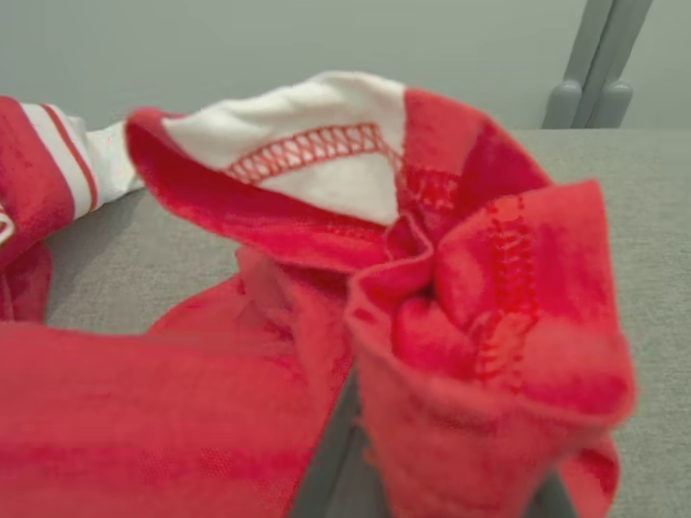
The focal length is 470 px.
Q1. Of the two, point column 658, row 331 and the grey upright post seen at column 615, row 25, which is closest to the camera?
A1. Point column 658, row 331, by the look of it.

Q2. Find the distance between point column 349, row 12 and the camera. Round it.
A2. Somewhere near 20 in.

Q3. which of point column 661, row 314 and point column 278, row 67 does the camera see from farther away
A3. Point column 278, row 67 sits farther back.

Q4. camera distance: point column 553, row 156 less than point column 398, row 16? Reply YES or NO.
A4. YES

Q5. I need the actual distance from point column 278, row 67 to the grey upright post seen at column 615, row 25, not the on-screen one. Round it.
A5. Straight line: 15 in.

